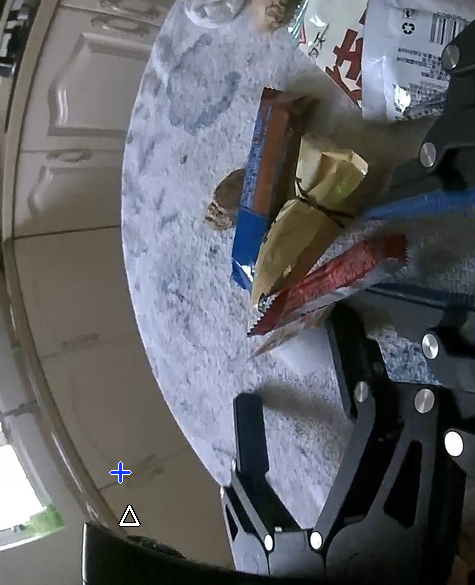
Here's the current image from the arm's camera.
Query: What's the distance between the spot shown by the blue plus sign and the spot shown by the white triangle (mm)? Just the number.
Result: 142
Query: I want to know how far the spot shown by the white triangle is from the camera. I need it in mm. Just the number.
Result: 778
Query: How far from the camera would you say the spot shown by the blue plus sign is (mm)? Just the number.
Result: 837
